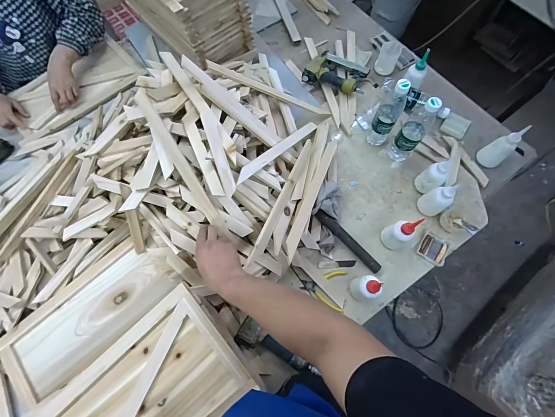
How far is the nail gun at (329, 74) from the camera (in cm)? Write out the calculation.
Edges: (306, 65), (378, 86)
Actual size ≈ 25.2 cm
Size in the image = sqrt((378 - 306)^2 + (86 - 65)^2) = 75 px
Focal length ≈ 270 px
Distance = focal length * actual size / size in the image = 270 * 25.2 / 75 = 90.7 cm
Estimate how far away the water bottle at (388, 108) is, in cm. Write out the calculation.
Edges: (408, 79), (370, 143)
Actual size ≈ 20.7 cm
Size in the image = sqrt((408 - 370)^2 + (143 - 79)^2) = 74 px
Distance = focal length * actual size / size in the image = 270 * 20.7 / 74 = 75.5 cm
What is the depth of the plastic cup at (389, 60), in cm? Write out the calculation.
Edges: (395, 40), (379, 75)
Actual size ≈ 13.0 cm
Size in the image = sqrt((395 - 379)^2 + (75 - 40)^2) = 38 px
Distance = focal length * actual size / size in the image = 270 * 13.0 / 38 = 92.4 cm
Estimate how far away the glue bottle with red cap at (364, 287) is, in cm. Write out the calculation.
Edges: (349, 288), (382, 288)
Actual size ≈ 8.2 cm
Size in the image = 382 - 349 = 33 px
Distance = focal length * actual size / size in the image = 270 * 8.2 / 33 = 67.1 cm
